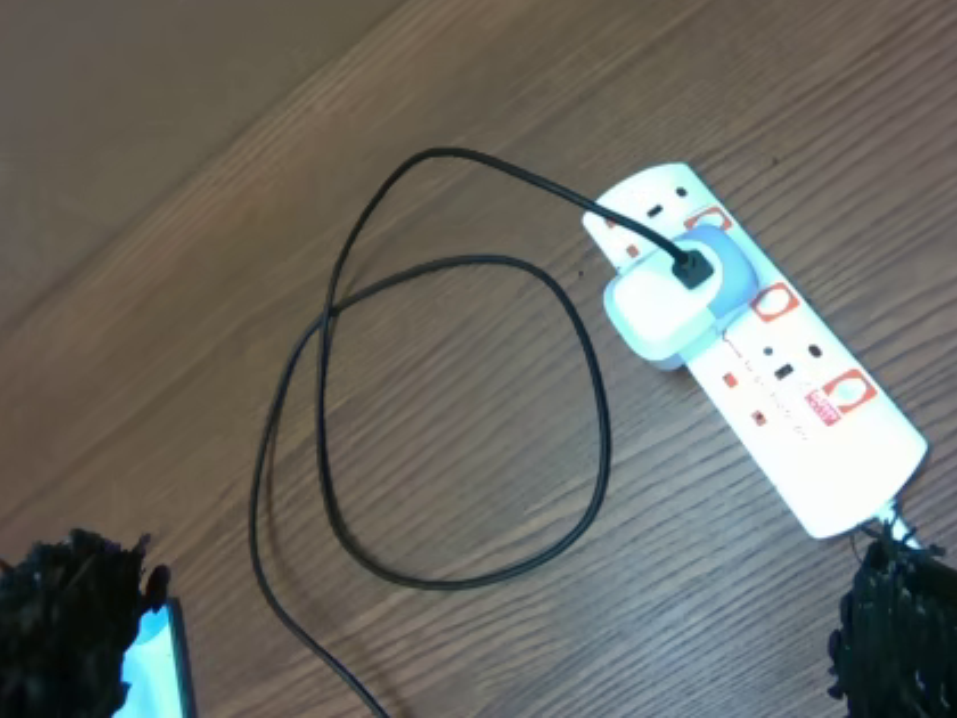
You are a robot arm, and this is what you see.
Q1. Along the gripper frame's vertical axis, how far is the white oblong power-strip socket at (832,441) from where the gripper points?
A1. down by 12.1 centimetres

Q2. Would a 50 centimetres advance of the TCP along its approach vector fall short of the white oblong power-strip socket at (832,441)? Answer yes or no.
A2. no

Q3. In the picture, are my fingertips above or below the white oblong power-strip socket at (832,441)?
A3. below

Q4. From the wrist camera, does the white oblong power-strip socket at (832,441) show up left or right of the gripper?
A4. right

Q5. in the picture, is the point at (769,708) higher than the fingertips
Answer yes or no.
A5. no

